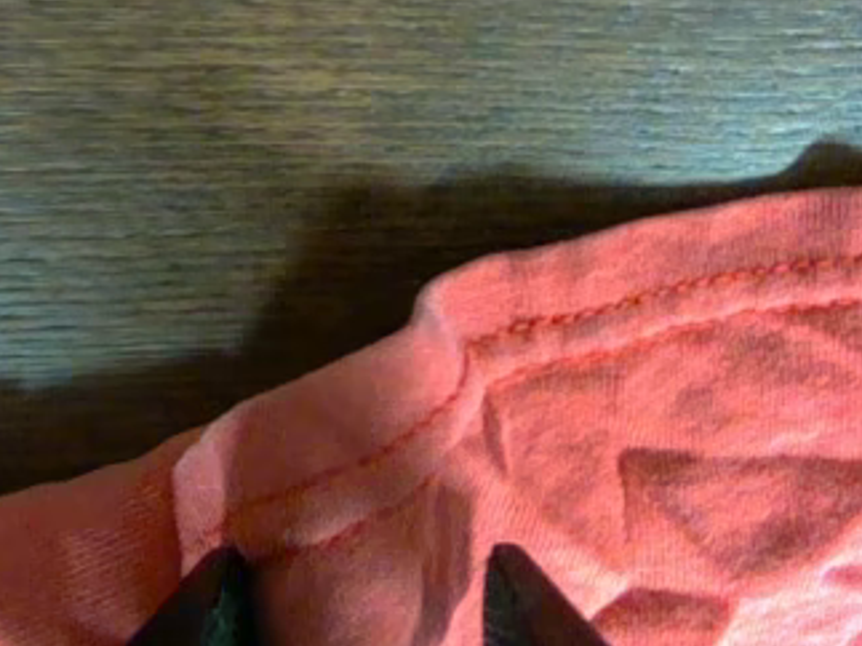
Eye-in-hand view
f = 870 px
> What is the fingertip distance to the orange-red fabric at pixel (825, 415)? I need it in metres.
0.063
